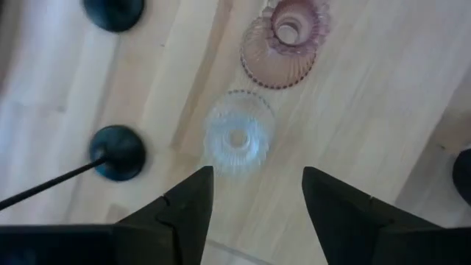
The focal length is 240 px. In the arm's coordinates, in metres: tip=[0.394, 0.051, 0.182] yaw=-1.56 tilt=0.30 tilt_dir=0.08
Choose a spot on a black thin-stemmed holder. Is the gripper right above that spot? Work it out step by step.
Black thin-stemmed holder: pixel (116, 150)
Spot straight below the gripper: (251, 147)
Error right in the picture: about -0.153 m
Error up in the picture: about -0.007 m
Picture right, in the arm's axes = (cos(yaw), sin(yaw)) = (cos(-1.56), sin(-1.56)) = (0.011, -1.000)
Picture up, in the arm's axes = (-sin(yaw), cos(yaw)) = (1.000, 0.011)
Move = error right * picture right + error up * picture up = -0.153 * (0.011, -1.000) + (-0.007) * (1.000, 0.011) = (-0.009, 0.153) m
New position = tip + move = (0.394, 0.051) + (-0.009, 0.153) = (0.385, 0.204) m
Distance to move = sqrt((-0.009)^2 + 0.153^2) = 0.153 m
Lined up (within 0.02 m)? 0.153 >= 0.02, so no
